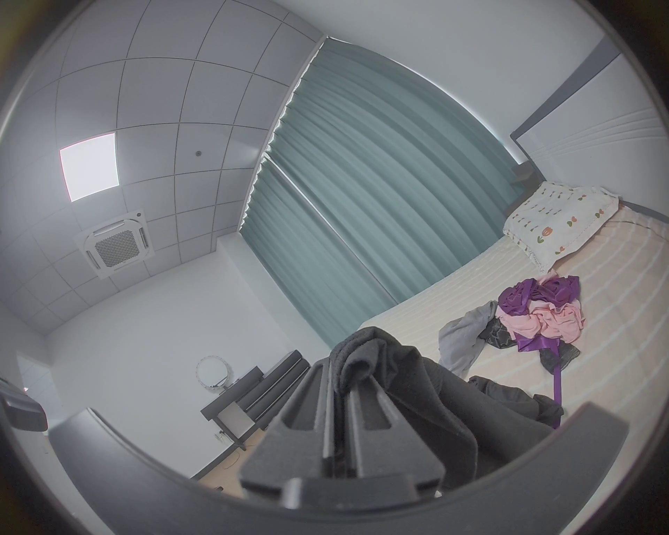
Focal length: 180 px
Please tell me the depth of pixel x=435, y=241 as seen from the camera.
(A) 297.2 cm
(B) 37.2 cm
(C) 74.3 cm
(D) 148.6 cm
(D) 148.6 cm
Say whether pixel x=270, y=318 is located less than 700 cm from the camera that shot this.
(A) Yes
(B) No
(A) Yes
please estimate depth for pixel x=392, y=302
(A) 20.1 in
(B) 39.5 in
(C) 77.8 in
(C) 77.8 in
